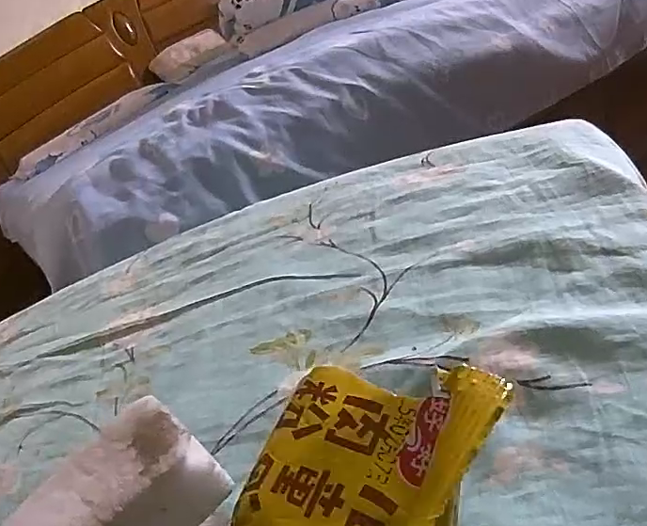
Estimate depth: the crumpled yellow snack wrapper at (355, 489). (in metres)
Approximately 0.095 metres.
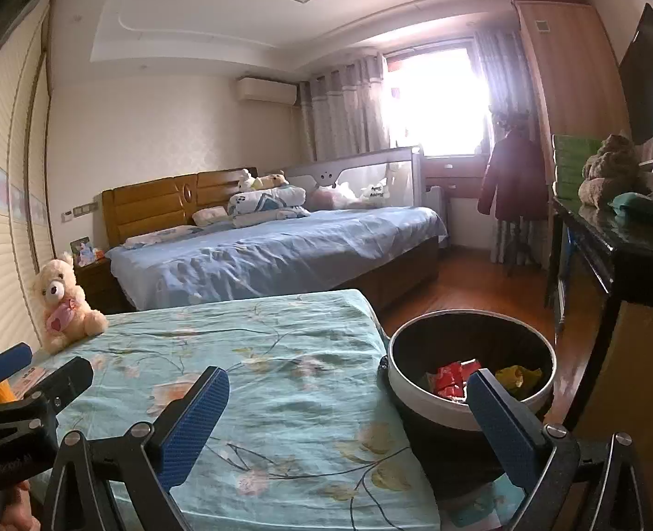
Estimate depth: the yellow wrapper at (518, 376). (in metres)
Approximately 0.261 metres.
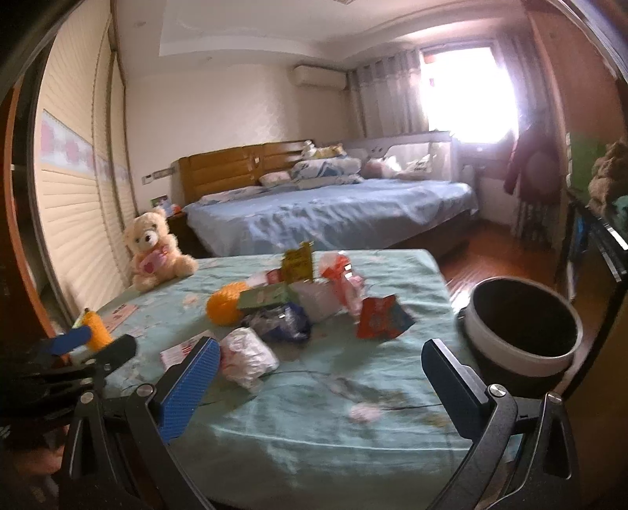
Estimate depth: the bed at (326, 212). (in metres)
Approximately 0.882 metres.
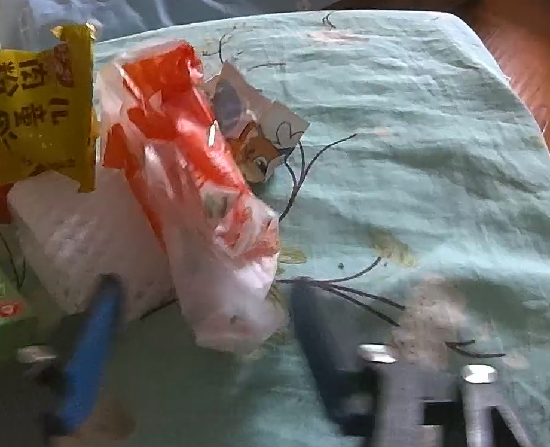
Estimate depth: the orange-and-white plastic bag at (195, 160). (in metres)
Approximately 0.105 metres.
